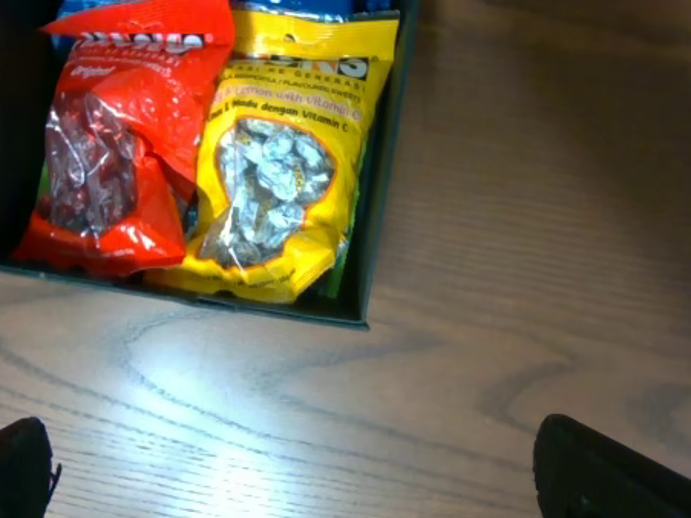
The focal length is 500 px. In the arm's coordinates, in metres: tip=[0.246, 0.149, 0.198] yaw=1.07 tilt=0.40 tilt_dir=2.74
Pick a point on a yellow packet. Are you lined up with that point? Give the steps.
Yellow packet: at (305, 75)
Where the gripper would land: (301, 318)
Error right in the picture ≈ 0.002 m
Error up in the picture ≈ 0.127 m
Picture right, in the arm's axes = (cos(yaw), sin(yaw)) = (cos(1.07), sin(1.07)) = (0.480, 0.877)
Picture up, in the arm's axes = (-sin(yaw), cos(yaw)) = (-0.877, 0.480)
Move = error right × picture right + error up × picture up = 0.002 × (0.480, 0.877) + 0.127 × (-0.877, 0.480) = (-0.110, 0.063) m
Target = tip + move = (0.246, 0.149) + (-0.110, 0.063) = (0.136, 0.212) m
Distance to move = √((-0.110)² + 0.063²) = 0.127 m
Lined up (within 0.02 m)? 0.127 ≥ 0.02, so no
